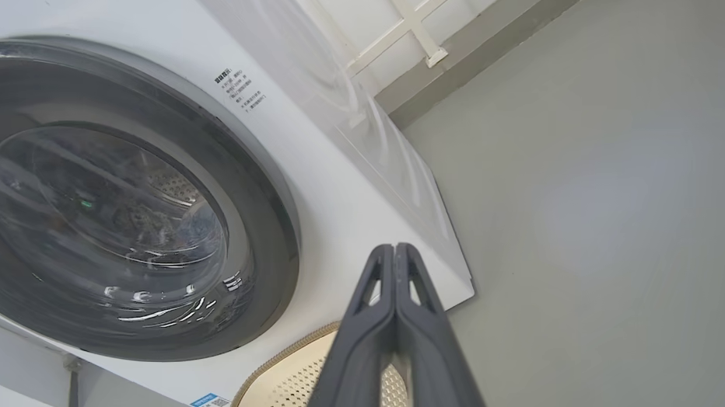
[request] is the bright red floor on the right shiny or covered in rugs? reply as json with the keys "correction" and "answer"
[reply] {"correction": "the floor is grey, not red", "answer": "it has a slight shine and no rugs are visible on it"}
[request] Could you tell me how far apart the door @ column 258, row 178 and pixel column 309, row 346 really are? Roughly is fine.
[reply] Pixel column 309, row 346 lies at a distance from the door @ column 258, row 178 of about 13 inches.
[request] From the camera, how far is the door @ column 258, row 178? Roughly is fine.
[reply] The door @ column 258, row 178 lies at roughly 16 inches from the camera.
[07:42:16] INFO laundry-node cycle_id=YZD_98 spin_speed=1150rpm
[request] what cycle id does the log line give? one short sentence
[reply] the cycle id is YZD_98.
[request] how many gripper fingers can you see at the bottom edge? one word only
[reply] two
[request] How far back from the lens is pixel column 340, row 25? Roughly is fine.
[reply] The photo places pixel column 340, row 25 at a depth of 44 inches.
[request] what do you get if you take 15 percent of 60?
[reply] it's 9
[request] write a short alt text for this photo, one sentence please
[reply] a tilted view of a white front-loading washing machine beside a plain grey floor, with a dark gripper reaching in from the bottom.
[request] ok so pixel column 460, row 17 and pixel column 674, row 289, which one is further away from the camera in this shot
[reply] As for pixel column 460, row 17 and pixel column 674, row 289, the farther away is pixel column 460, row 17.
